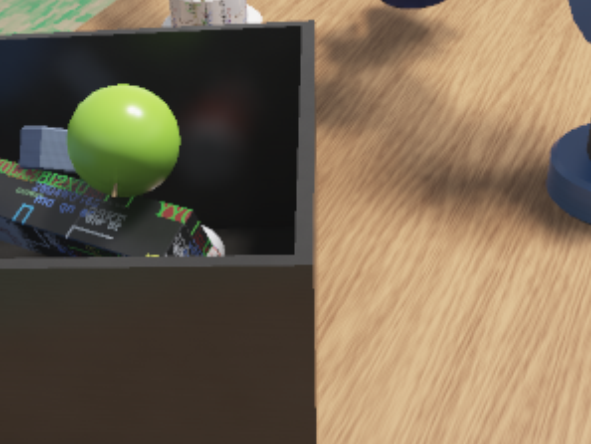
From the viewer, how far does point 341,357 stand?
687 millimetres

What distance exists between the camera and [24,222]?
2.233 feet

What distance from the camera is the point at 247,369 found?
51.8cm

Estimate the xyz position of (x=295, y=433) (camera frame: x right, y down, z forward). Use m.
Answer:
(0.000, 0.112, 0.541)

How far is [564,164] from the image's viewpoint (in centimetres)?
82.3

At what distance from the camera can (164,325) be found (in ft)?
1.652

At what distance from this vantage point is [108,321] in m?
0.503

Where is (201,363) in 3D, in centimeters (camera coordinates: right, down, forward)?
(-4.7, 7.2, 51.6)

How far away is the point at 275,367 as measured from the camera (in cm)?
51.7

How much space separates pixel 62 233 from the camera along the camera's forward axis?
66.4 centimetres

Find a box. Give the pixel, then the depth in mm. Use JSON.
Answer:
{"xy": [74, 216], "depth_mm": 671}
